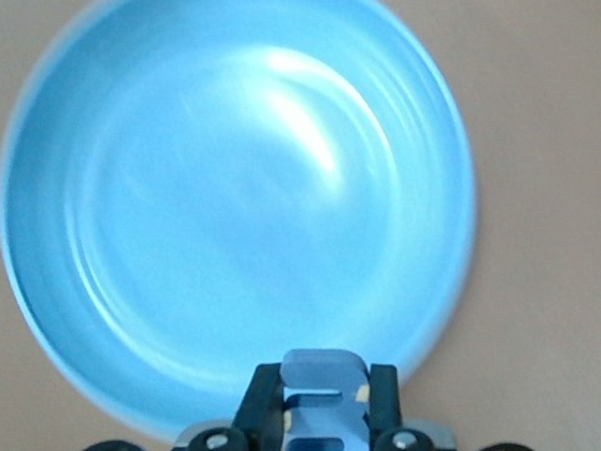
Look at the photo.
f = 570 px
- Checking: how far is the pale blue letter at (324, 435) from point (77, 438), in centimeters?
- ~16.5 cm
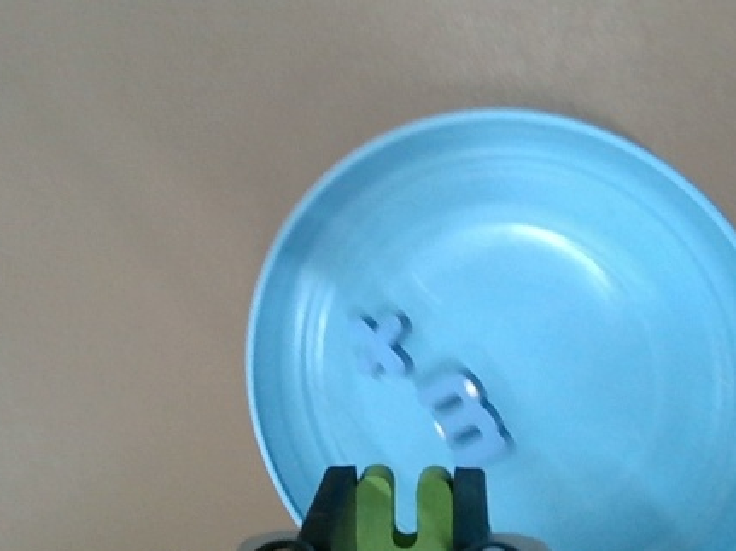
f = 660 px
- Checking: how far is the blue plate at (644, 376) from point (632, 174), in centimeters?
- ~7.4 cm
